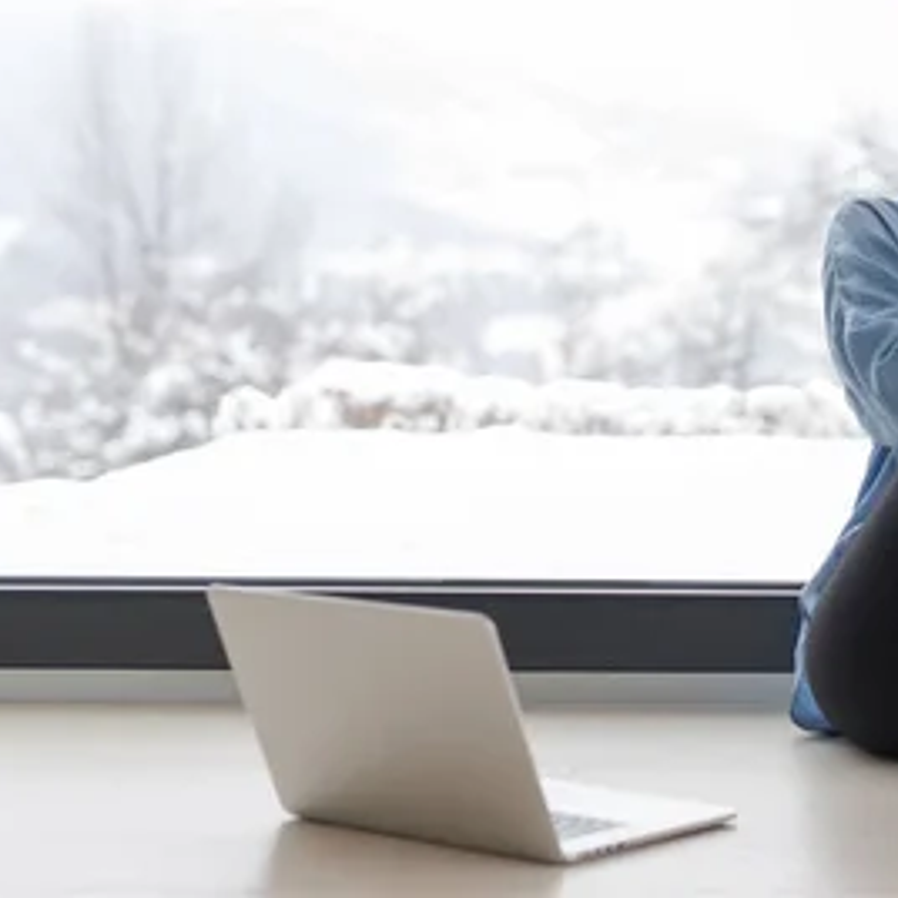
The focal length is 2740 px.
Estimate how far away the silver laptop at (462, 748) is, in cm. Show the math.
Edge pixels: (252, 731), (733, 811)
Physical size ≈ 36.8 cm
Size in pixels = √((733 - 252)² + (811 - 731)²) = 488 px
Depth = focal length × physical size / size in pixels = 2740 × 36.8 / 488 = 206.6 cm
